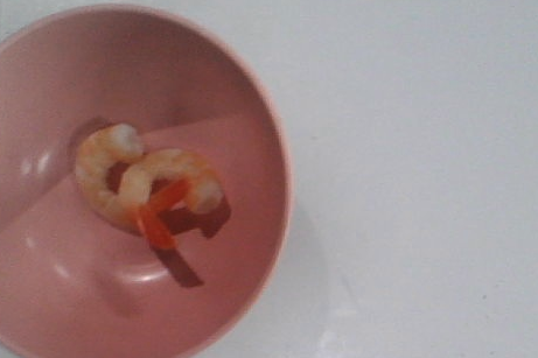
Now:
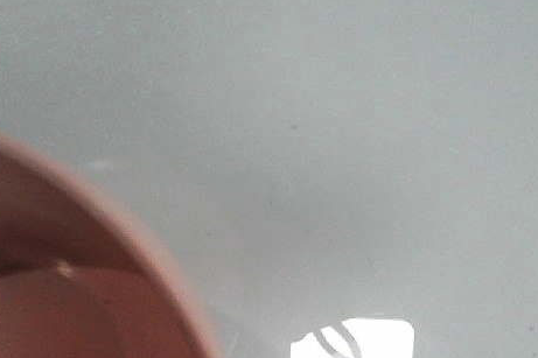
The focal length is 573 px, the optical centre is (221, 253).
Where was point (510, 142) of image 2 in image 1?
[471, 156]
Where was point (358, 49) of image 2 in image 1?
[361, 84]
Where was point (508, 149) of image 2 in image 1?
[469, 161]
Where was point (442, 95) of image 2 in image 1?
[422, 119]
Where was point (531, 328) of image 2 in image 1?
[486, 295]
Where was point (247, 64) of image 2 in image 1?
[281, 90]
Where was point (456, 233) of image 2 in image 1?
[431, 220]
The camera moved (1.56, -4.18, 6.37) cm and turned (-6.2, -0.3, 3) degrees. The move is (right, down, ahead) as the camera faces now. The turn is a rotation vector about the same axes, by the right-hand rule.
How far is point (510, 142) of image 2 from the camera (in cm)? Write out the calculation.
Same point in image 1: (471, 156)
Lens distortion: small
Corrected for the turn = (471, 156) rotated by (6.2, 0.3, -3) degrees = (474, 77)
Shift in y = 77 - 142 = -65 px
Pixels from centre = 77 - 253 = -176 px
Depth = (focal length * move down - pixels from centre * move ahead) / shift = (573 * (-4.18) - (-176) * 6.37) / (-65) = (-2395.14 - (-1121.12)) / (-65) = -1274.02 / (-65) = 19.6 cm
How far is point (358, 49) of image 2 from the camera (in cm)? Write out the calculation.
Same point in image 1: (361, 84)
Lens distortion: small
Corrected for the turn = (361, 84) rotated by (6.2, 0.3, -3) degrees = (359, 6)
Shift in y = 6 - 49 = -43 px
Pixels from centre = 6 - 253 = -247 px
Depth = (focal length * move down - pixels from centre * move ahead) / shift = (573 * (-4.18) - (-247) * 6.37) / (-43) = (-2395.14 - (-1573.39)) / (-43) = -821.75 / (-43) = 19.1 cm
